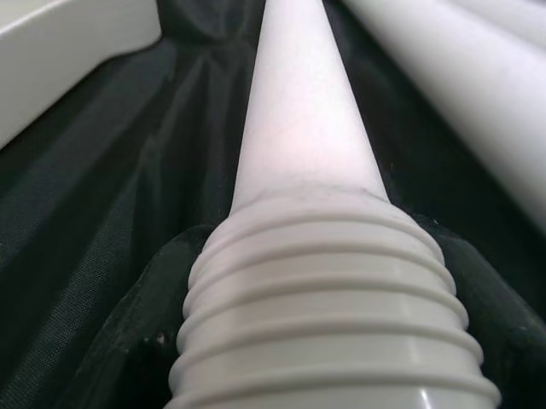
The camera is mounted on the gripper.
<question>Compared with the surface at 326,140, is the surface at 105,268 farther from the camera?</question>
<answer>yep</answer>
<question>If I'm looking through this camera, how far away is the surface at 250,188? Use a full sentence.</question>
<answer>Judging by eye, the surface at 250,188 is 7.9 cm from the camera.</answer>
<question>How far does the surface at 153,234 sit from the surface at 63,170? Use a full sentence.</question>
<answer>A string stretched from the surface at 63,170 to the surface at 153,234 would measure 5.5 cm.</answer>
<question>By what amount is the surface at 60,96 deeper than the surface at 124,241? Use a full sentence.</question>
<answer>How much farther the surface at 60,96 is than the surface at 124,241 from the camera: 5.9 cm.</answer>
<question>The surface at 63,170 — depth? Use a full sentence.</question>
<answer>From where the picture was taken, the surface at 63,170 is about 14.0 cm away.</answer>
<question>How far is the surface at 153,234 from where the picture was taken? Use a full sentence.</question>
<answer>From the viewpoint of this photo, the surface at 153,234 is 11.9 cm away.</answer>
